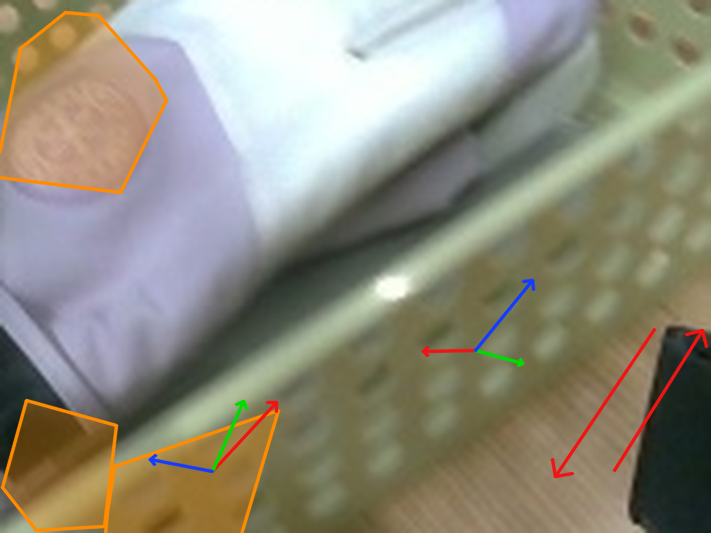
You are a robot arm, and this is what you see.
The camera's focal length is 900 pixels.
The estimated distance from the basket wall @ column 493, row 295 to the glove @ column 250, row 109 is 2.5 inches.
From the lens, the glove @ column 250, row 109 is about 7.5 inches away.
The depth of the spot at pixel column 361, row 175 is 7.4 inches.
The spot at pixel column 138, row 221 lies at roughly 7.0 inches from the camera.
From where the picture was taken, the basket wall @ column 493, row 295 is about 6.7 inches away.
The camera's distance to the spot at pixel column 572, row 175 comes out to 6.0 inches.
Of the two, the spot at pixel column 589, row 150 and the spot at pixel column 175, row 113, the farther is the spot at pixel column 175, row 113.
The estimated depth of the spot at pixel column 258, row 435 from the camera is 5.8 inches.
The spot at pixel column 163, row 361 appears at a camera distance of 6.6 inches.
